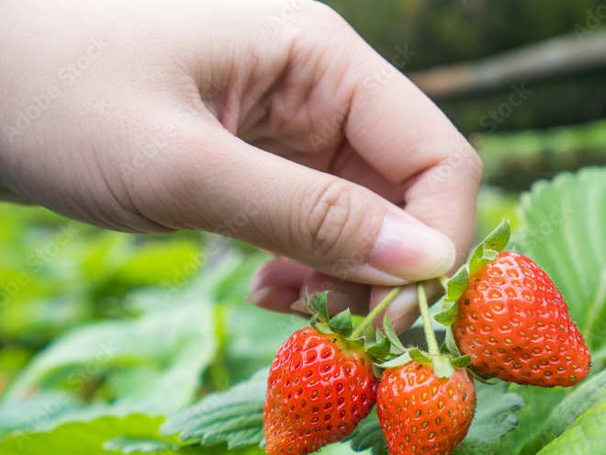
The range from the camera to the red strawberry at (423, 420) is 175mm.
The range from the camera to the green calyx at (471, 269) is 195mm.
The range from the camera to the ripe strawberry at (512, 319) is 185mm.
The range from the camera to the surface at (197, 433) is 198mm.
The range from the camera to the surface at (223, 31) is 231mm.
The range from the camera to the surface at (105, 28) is 224mm.
